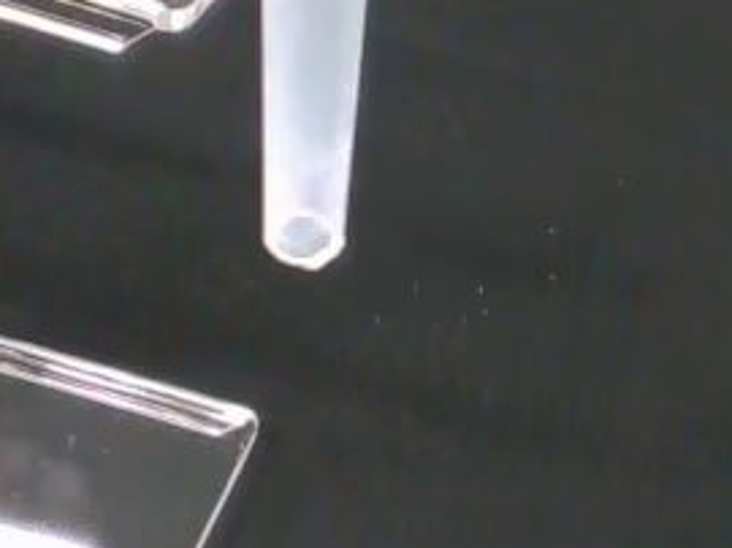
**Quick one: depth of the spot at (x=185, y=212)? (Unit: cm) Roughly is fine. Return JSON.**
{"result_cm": 54}

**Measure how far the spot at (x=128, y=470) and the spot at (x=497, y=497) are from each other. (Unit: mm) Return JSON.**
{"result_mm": 102}

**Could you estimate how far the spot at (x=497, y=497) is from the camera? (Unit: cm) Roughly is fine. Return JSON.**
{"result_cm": 47}

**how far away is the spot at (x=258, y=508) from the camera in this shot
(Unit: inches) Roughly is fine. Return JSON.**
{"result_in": 18}

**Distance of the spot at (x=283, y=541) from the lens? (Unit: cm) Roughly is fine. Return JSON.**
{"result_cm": 45}

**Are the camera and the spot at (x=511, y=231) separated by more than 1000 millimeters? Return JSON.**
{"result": false}

